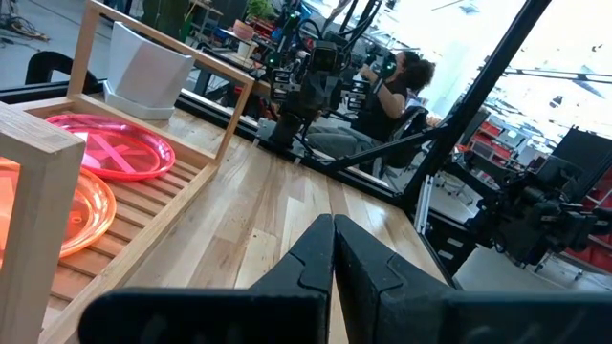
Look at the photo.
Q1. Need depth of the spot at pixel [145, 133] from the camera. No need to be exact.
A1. It's about 47 centimetres away.

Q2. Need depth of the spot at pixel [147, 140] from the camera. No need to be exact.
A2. It's about 47 centimetres away.

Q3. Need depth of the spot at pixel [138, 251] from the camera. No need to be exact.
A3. It's about 28 centimetres away.

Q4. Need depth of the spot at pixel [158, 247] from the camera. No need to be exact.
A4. It's about 32 centimetres away.

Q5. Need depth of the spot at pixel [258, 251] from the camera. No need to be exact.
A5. It's about 39 centimetres away.

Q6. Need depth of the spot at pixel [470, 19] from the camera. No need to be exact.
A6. It's about 446 centimetres away.

